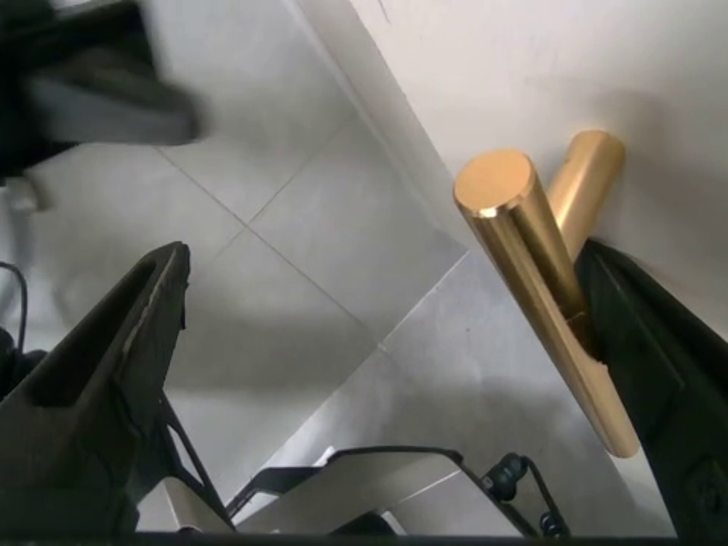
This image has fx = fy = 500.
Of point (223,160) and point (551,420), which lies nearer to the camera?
Point (223,160)
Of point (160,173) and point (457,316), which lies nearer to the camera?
Point (160,173)
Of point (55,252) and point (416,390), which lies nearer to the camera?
Point (55,252)
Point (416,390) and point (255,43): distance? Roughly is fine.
582 mm
